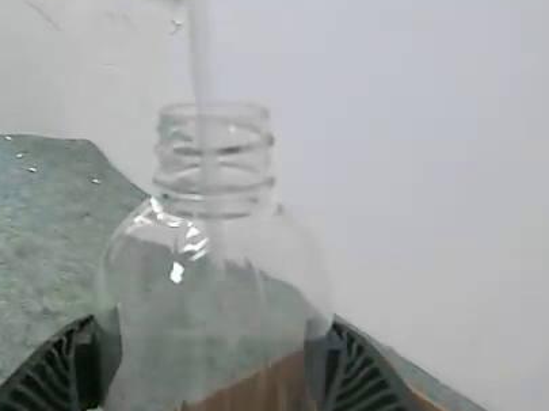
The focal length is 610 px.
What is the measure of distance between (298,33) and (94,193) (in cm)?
29.0

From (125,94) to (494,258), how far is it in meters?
0.504

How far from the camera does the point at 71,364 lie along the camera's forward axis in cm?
11.0

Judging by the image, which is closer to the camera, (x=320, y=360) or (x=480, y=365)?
(x=320, y=360)

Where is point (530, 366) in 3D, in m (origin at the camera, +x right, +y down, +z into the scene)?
(0.212, 0.134, 0.527)

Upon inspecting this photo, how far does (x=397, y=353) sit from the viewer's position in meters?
0.595

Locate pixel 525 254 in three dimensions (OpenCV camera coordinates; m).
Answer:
(0.206, 0.040, 0.523)

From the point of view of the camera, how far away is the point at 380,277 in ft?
1.994

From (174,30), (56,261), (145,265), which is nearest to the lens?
(145,265)

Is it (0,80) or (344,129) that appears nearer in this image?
(344,129)

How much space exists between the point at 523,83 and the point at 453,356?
0.800 feet

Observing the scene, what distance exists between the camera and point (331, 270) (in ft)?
2.094

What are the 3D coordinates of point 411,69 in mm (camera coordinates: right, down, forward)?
(124, -123, 567)

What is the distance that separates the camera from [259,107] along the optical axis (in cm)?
67.1

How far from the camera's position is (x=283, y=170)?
663mm

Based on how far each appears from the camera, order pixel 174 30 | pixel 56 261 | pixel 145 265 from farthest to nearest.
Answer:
1. pixel 174 30
2. pixel 56 261
3. pixel 145 265

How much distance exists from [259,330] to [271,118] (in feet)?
1.833

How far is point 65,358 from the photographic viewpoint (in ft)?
0.359

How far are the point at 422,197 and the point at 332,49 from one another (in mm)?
171

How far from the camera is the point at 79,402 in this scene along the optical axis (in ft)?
0.363

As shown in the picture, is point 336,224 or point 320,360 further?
point 336,224

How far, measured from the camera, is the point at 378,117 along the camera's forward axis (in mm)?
590

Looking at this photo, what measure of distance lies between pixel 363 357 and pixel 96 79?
794 millimetres
